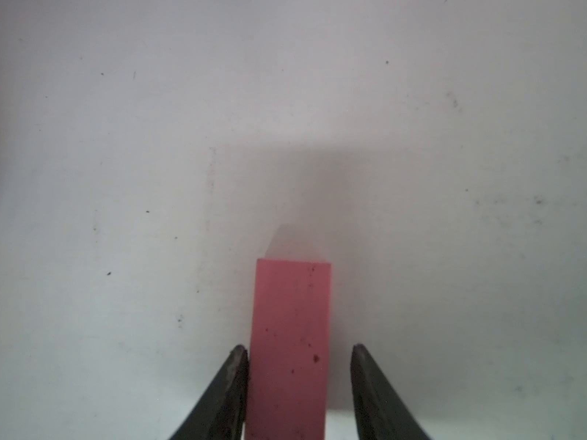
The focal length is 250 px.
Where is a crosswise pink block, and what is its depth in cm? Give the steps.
Location: (287, 384)
Endpoints: (249, 349), (328, 353)
Span in pixels = √((328 − 249)² + (353 − 349)²) = 79 px
Real span ≈ 2.7 cm
Distance from the camera = focal length × real span / span in pixels = 250 × 2.7 / 79 = 8.5 cm
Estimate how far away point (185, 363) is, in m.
0.10
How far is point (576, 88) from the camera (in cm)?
10.6
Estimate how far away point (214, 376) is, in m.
0.10
